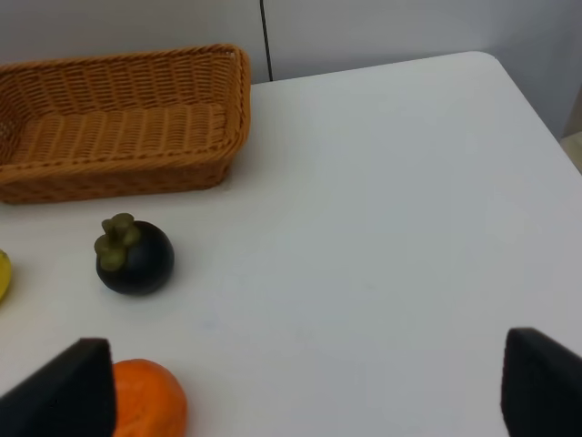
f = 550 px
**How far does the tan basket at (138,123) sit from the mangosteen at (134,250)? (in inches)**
Approximately 9.8 inches.

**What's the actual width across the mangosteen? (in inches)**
About 2.6 inches.

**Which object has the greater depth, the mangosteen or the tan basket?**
The tan basket sits farther back.

